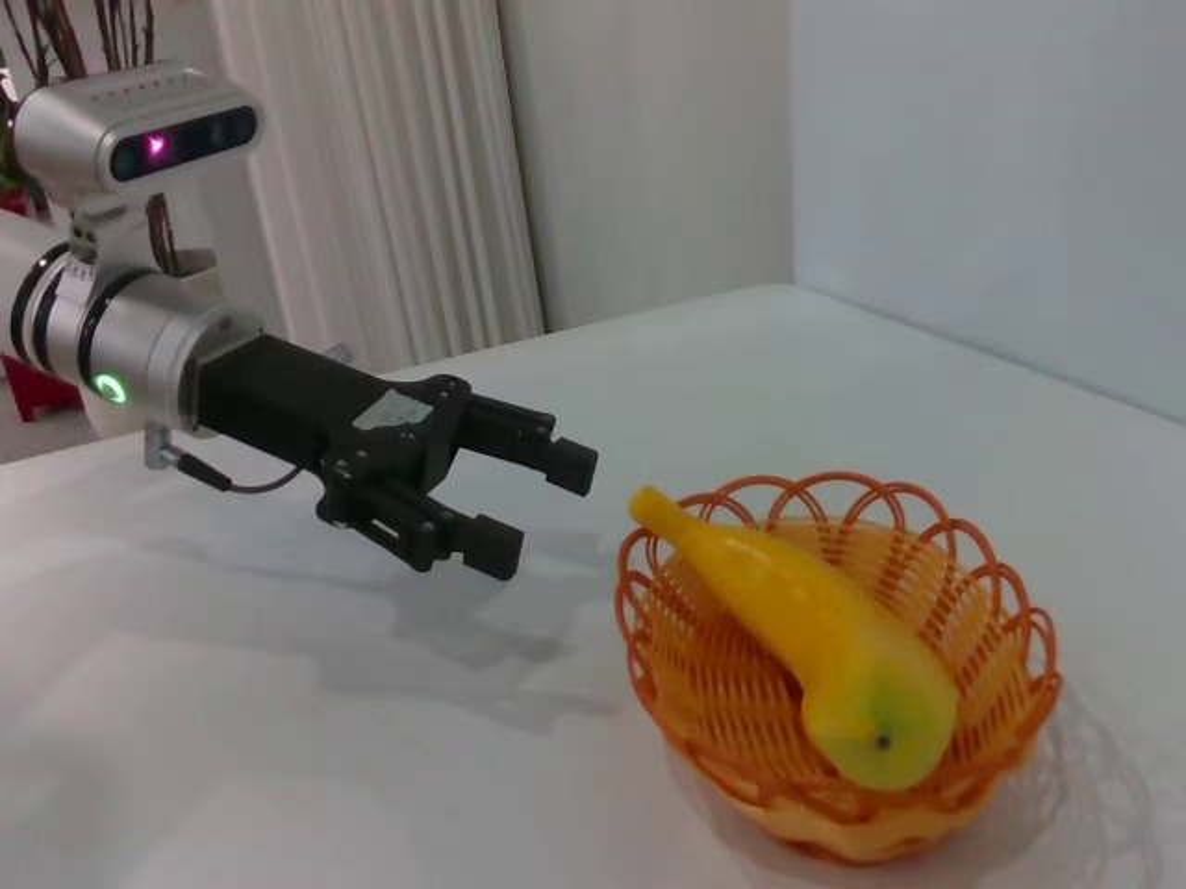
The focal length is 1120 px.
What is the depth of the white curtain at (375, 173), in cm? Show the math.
Real size ≈ 35.1 cm
Edge pixels: (254, 191), (515, 153)
Size in pixels = √((515 - 254)² + (191 - 153)²) = 264 px
Distance from the camera = focal length × real size / size in pixels = 1120 × 35.1 / 264 = 148.9 cm
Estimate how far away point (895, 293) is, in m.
0.73
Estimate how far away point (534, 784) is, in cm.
35.9
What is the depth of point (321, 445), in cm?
43.1
